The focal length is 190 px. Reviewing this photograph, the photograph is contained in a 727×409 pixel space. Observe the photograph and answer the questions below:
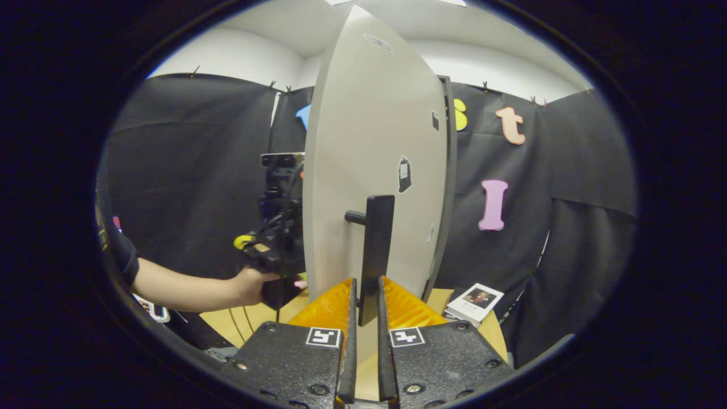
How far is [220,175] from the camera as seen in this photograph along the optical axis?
0.738 m

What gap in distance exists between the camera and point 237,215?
2.844 feet

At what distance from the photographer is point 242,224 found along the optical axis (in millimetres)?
897

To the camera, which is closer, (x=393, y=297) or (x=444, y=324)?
(x=444, y=324)

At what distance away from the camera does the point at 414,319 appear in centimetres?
8.0

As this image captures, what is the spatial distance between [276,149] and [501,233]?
4.589 ft

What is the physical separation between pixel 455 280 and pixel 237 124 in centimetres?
161.2

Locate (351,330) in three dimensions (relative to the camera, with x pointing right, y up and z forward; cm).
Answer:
(-0.6, -6.8, 7.1)

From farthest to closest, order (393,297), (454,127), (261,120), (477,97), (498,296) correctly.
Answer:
1. (261,120)
2. (477,97)
3. (498,296)
4. (454,127)
5. (393,297)

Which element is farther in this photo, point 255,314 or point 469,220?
point 469,220

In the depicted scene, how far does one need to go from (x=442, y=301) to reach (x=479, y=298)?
0.633 feet

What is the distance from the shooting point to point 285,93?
90.2 centimetres

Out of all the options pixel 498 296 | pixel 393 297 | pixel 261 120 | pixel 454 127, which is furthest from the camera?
pixel 261 120

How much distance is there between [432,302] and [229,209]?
1.178 meters

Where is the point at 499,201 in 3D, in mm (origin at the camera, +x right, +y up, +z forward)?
(693, 45, 759)

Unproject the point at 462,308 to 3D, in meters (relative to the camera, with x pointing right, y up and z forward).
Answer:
(0.367, -0.423, 0.524)

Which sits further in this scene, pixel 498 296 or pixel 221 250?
pixel 221 250

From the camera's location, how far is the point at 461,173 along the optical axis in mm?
828

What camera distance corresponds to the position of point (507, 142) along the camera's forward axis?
2.288ft

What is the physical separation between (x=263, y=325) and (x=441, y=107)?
478 mm

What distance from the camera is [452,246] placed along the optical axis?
34.60 inches

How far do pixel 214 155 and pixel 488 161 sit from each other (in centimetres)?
143.3

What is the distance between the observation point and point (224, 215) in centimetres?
78.6
